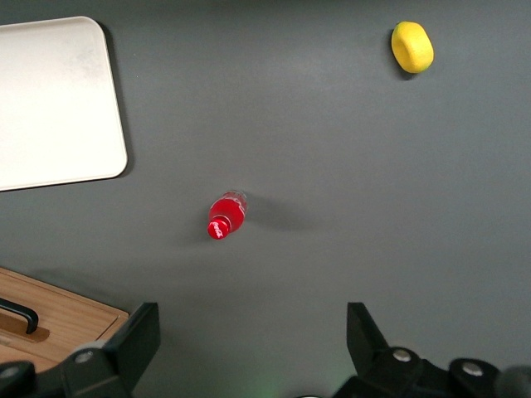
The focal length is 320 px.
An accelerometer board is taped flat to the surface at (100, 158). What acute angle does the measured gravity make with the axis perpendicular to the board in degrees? 0 degrees
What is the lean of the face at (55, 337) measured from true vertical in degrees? 2 degrees
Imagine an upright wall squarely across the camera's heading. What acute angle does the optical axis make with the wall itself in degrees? 9 degrees
